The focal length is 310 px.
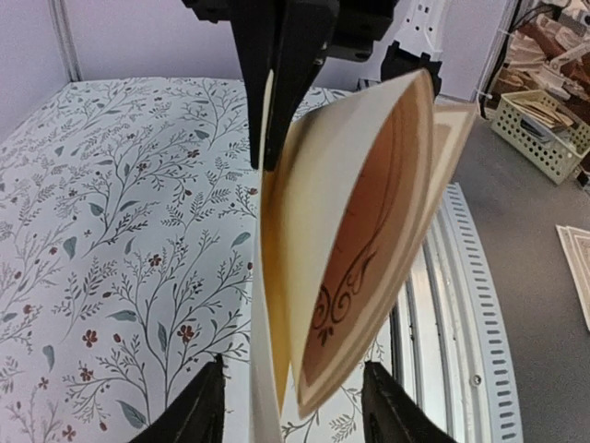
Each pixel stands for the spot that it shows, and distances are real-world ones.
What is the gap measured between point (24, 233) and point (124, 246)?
0.163 meters

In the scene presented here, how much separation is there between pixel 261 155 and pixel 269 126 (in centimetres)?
1.3

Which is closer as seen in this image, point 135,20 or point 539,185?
point 539,185

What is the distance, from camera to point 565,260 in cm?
33.7

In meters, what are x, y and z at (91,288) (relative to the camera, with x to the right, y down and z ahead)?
(-0.205, 0.073, 0.271)

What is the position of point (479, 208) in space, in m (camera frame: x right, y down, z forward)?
(0.266, -0.013, 0.393)

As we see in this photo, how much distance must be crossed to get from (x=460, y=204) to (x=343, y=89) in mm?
396

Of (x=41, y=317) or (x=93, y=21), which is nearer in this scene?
(x=41, y=317)

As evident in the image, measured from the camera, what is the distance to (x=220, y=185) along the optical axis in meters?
0.382

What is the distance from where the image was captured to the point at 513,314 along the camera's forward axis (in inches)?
11.13

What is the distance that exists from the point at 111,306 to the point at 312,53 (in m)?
0.280

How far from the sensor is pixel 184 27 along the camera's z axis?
573 mm

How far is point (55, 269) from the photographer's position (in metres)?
0.279

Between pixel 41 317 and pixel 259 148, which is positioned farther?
pixel 41 317

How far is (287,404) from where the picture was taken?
0.222 meters

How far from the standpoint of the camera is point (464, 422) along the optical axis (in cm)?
20.8

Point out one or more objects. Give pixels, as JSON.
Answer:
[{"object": "letter", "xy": [354, 258]}]

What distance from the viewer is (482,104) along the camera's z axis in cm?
61.1
